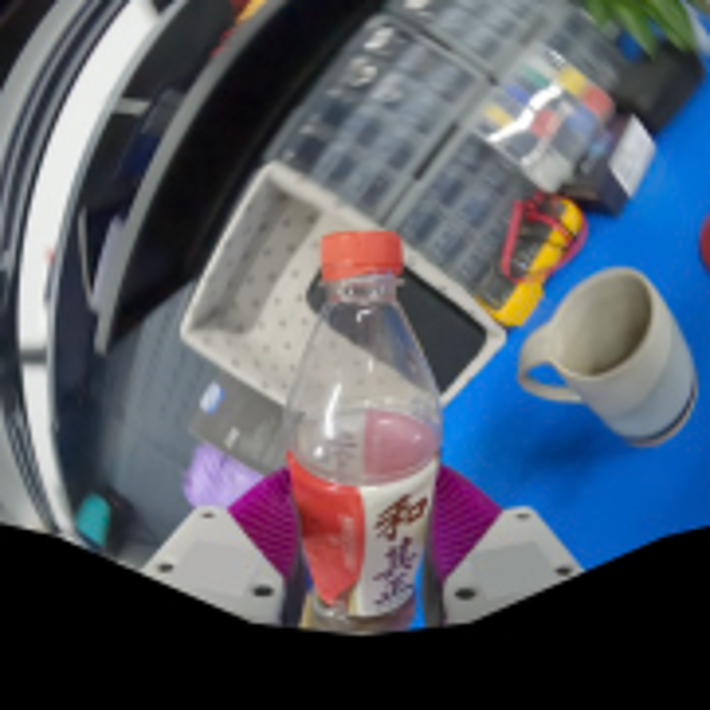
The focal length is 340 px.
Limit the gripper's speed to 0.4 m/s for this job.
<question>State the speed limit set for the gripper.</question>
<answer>0.4 m/s</answer>
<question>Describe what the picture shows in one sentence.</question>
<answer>A gripper with purple fingers is around a plastic bottle, with a mug on a blue surface, a perforated tray and grey storage drawers beyond it.</answer>
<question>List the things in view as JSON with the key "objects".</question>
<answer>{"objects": ["plastic bottle", "mug", "perforated tray", "dark flat object in the tray", "yellow device with a red cable", "grey storage drawers", "clear container with colourful items", "purple item", "green plant leaves", "blue surface", "gripper fingers"]}</answer>
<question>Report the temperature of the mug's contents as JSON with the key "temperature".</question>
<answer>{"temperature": "can't tell from the photo"}</answer>
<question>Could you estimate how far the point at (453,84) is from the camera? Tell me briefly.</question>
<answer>12.8 inches, roughly.</answer>
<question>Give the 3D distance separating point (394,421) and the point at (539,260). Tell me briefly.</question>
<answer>Around 13.2 inches.</answer>
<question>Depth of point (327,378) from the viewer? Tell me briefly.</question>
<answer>About 4.0 inches from the camera.</answer>
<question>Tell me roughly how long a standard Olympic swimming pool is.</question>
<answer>An Olympic swimming pool is 50 metres long.</answer>
